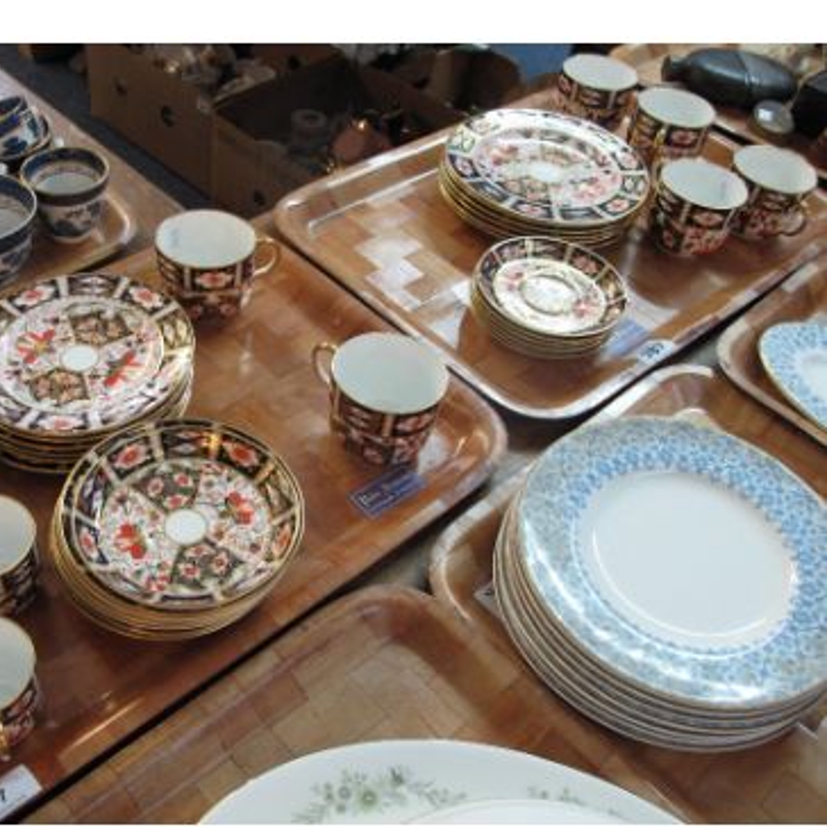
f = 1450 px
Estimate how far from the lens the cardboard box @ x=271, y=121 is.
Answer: 163.0 centimeters
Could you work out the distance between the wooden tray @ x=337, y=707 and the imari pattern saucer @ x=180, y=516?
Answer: 15.1 centimeters
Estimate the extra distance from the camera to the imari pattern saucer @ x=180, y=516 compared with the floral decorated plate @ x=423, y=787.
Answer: 13.2 centimeters
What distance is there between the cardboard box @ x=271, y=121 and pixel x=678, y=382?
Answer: 76.2 centimeters
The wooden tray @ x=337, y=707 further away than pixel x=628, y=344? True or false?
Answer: false
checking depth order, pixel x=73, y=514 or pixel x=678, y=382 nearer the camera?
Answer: pixel x=73, y=514
